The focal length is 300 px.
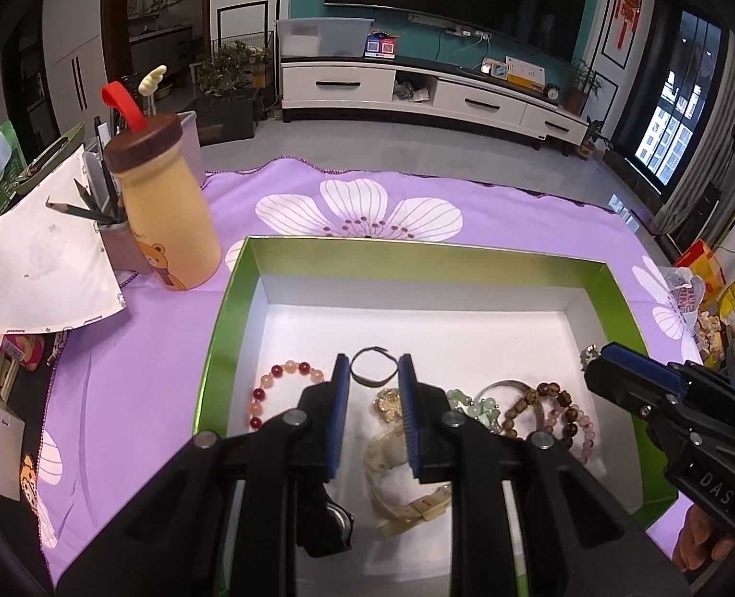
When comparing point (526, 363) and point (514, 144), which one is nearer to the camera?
point (526, 363)

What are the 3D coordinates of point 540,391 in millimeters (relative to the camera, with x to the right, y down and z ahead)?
(126, 69, 181)

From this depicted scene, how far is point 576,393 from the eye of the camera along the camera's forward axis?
0.643 feet

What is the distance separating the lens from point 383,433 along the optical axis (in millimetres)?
175

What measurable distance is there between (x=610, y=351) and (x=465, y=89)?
68.18 inches

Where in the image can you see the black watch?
(330,519)

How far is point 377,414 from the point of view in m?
0.183

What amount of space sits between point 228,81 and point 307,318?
5.704 ft

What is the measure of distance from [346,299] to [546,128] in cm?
207.8

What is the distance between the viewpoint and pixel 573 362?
0.697 ft

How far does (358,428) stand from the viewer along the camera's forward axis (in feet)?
0.578

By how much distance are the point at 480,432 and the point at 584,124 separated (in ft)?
7.793

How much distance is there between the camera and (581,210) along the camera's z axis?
1.226ft

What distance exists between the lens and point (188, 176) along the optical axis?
180 mm

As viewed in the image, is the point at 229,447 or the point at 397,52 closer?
the point at 229,447

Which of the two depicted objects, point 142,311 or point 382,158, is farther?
point 382,158

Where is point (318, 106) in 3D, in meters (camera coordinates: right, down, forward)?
(-0.276, -1.048, 1.358)

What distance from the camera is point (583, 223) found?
351 millimetres
